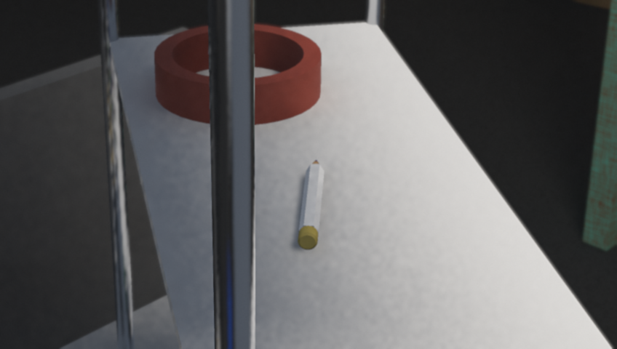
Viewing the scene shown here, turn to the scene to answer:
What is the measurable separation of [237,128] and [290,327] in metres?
0.229

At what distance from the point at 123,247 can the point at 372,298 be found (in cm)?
37.0

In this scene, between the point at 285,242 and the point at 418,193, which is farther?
the point at 418,193

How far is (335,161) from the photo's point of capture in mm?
722

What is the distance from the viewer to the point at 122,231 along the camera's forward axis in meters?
0.932

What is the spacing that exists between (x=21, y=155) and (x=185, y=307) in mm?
554

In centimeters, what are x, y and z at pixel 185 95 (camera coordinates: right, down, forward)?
(-6.8, -4.4, 76.1)

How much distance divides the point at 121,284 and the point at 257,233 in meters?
0.320

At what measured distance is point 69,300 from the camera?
1.204m

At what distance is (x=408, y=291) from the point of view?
0.607 metres

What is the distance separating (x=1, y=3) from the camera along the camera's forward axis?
157.01 inches

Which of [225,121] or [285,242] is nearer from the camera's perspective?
[225,121]

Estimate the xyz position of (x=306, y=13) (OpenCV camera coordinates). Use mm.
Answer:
(-5, -462, 3948)

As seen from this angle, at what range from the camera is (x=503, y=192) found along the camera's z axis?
2.970 metres

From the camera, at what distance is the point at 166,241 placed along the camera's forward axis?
64.4 centimetres

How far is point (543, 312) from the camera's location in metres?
0.593

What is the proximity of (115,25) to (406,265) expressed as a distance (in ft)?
1.055

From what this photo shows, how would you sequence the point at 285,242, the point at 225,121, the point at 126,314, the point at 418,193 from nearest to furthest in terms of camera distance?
the point at 225,121 → the point at 285,242 → the point at 418,193 → the point at 126,314

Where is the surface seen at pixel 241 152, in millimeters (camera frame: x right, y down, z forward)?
(-18, -6, 368)

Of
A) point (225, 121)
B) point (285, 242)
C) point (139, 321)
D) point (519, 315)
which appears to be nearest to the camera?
point (225, 121)

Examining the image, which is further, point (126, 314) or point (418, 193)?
point (126, 314)

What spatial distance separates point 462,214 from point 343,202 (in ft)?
0.194

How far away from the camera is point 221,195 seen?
1.228ft
